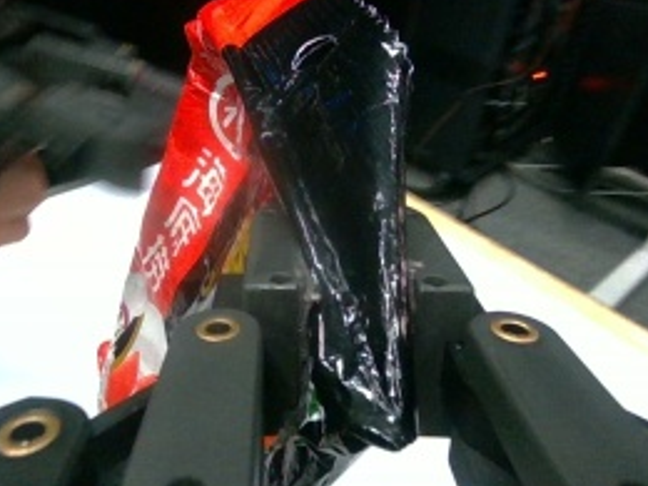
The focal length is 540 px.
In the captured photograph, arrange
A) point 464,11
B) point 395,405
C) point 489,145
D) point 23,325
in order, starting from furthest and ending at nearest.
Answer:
point 489,145
point 464,11
point 23,325
point 395,405

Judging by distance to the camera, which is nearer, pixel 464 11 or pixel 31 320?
pixel 31 320

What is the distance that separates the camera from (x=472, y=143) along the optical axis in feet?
5.858

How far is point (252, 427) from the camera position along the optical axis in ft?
0.185

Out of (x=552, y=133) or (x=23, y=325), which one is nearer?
(x=23, y=325)

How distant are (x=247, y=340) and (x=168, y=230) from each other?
0.080m

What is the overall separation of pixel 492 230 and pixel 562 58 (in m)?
0.825

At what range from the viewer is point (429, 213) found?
25.61 inches

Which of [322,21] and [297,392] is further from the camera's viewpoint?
[322,21]

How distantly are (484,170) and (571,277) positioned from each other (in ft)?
1.712

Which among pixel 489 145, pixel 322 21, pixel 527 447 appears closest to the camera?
pixel 527 447

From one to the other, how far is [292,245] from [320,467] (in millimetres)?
36

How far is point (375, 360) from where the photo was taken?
0.081 meters

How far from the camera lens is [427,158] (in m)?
1.857

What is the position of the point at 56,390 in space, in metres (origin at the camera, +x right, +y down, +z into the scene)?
(-0.193, 0.106, 0.380)

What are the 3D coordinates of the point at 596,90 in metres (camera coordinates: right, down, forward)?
(1.027, -0.577, 2.103)

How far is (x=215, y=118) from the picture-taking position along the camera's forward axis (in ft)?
0.410

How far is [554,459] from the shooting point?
54 millimetres

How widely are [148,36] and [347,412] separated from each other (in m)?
1.352

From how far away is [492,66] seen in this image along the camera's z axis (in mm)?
1610

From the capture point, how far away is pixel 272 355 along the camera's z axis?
0.259 ft

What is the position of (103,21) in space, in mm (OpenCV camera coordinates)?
(-492, -496, 1154)

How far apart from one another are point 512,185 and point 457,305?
2089 millimetres
